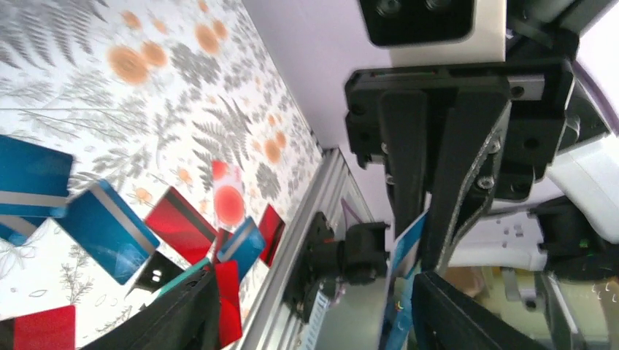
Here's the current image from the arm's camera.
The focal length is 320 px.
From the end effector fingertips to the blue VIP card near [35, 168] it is 27 centimetres.
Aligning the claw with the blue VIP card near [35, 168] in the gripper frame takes 22 centimetres left and 3 centimetres down.
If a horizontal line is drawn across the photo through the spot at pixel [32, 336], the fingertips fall above it.
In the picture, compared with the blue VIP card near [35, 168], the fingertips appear lower.
